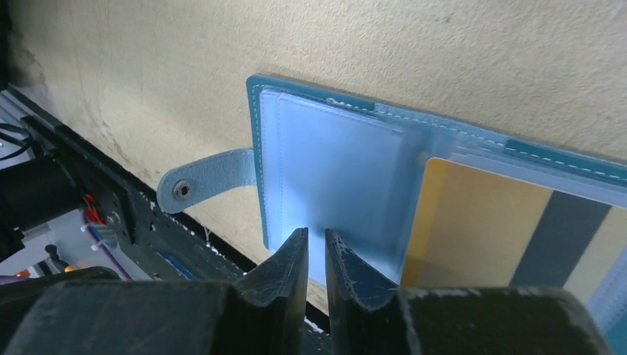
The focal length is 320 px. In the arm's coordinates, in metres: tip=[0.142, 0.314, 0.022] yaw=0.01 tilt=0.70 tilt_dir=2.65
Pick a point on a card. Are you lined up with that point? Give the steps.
Card: pixel (506, 232)
Going straight down, the gripper lands at: (322, 232)
Gap right in the image ≈ 0.071 m
Gap up in the image ≈ 0.032 m
Image right, in the arm's axes = (cos(yaw), sin(yaw)) = (cos(0.01), sin(0.01)) = (1.000, 0.010)
Image up, in the arm's axes = (-sin(yaw), cos(yaw)) = (-0.010, 1.000)
Move = gap right × image right + gap up × image up = 0.071 × (1.000, 0.010) + 0.032 × (-0.010, 1.000) = (0.071, 0.033) m
Goal = tip + move = (0.142, 0.314) + (0.071, 0.033) = (0.213, 0.347) m
Distance to move = √(0.071² + 0.033²) = 0.078 m
Lined up (within 0.02 m)? 0.078 ≥ 0.02, so no
